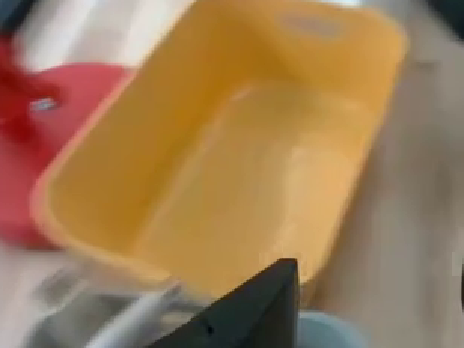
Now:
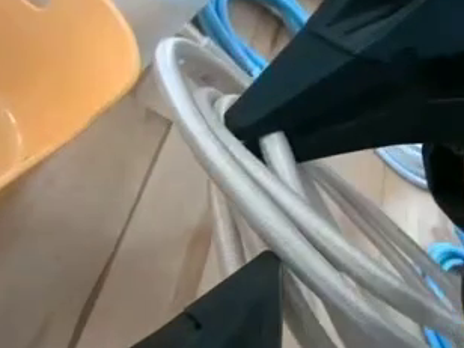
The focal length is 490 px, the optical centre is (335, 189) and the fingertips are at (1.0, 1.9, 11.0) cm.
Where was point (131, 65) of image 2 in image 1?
[402, 41]
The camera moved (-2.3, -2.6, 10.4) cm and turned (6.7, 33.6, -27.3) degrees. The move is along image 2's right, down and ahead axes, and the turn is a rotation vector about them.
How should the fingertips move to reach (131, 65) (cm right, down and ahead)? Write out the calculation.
In image 1: (402, 41)
Lens distortion: small, but the shift is too small to rely on once the turn is undone
Depth by eye ≈ 18.0 cm
Right of the camera = (x - centre x) * depth / focal length = (131 - 335) * 18.0 / 490 = -7.5 cm
Down from the camera = (y - centre y) * depth / focal length = (65 - 189) * 18.0 / 490 = -4.6 cm
Offset = (right, down, depth) - fingertips = (-7.5, -4.6, 18.0) - (1.0, 1.9, 11.0) = (-8.5, -6.5, 7.0) cm
Would the fingertips close on that exact spot? no
